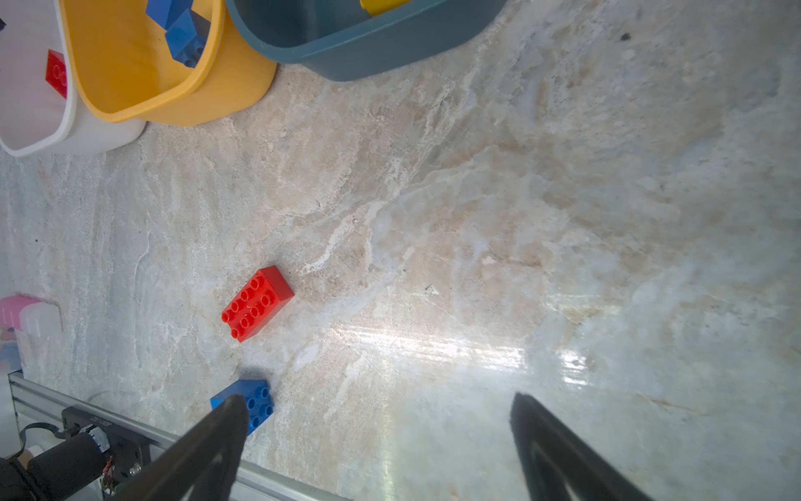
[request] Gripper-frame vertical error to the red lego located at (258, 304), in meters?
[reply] Down: 0.057 m.
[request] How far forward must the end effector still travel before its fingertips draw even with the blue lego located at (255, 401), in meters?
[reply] Roughly 0.110 m.
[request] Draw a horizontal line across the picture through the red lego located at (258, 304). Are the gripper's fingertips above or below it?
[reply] Below.
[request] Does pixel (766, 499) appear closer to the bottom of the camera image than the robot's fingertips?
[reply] Yep.
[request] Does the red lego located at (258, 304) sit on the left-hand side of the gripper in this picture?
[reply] Yep.
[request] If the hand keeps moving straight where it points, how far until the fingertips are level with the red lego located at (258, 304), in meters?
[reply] Roughly 0.131 m.
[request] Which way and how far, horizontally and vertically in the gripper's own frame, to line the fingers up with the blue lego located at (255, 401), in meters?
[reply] Left: 0.110 m; down: 0.143 m.
